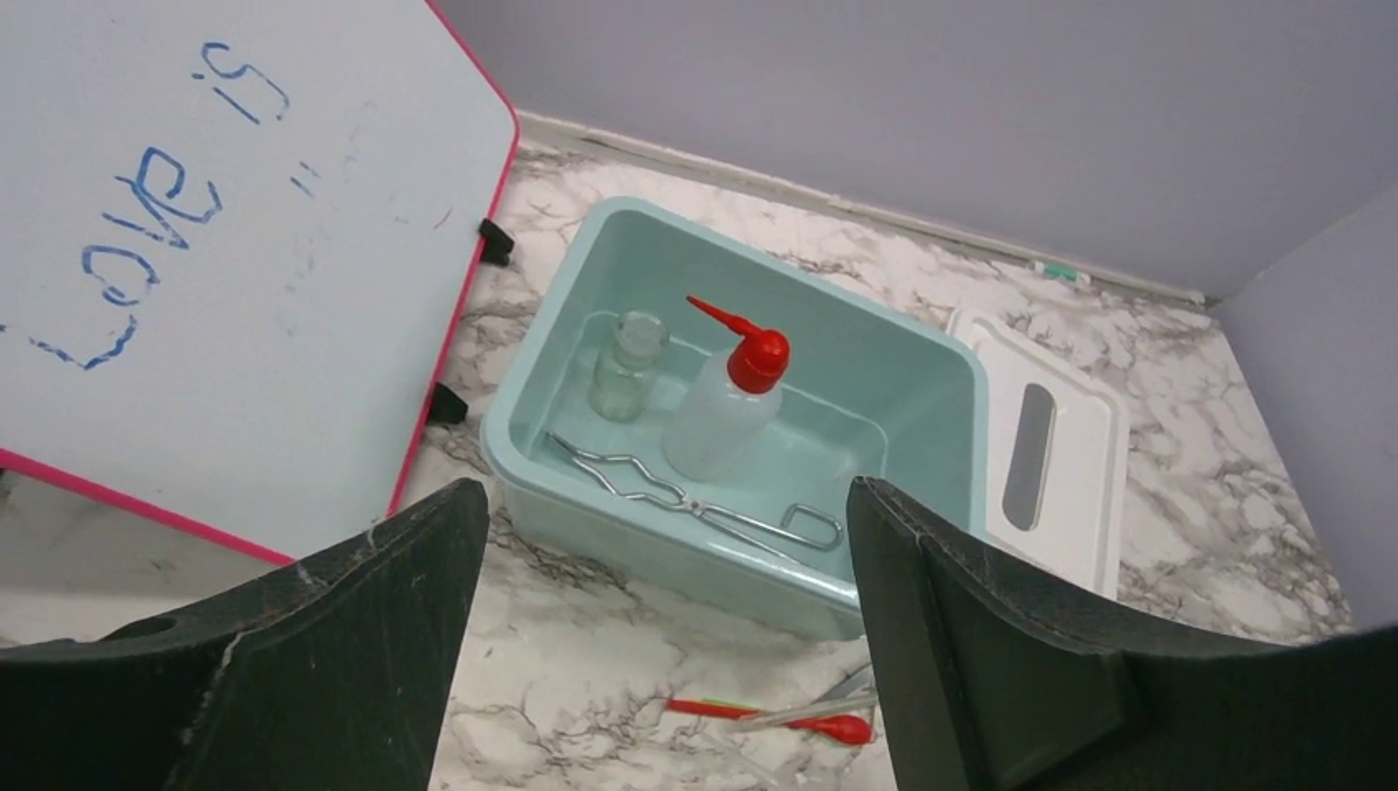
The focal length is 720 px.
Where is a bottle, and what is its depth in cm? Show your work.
Location: (731, 404)
Edges: (690, 387), (779, 404)
Size in the image = √((779 - 690)² + (404 - 387)²) = 91 px
Actual size ≈ 6.0 cm
Depth = focal length × actual size / size in the image = 720 × 6.0 / 91 = 47.5 cm
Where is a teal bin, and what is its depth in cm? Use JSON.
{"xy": [881, 416], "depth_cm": 55.8}
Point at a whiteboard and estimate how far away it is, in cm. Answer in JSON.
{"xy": [259, 155], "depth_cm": 39.0}
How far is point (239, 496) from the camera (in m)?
0.356
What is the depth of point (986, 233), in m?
0.826
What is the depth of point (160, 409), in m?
0.328
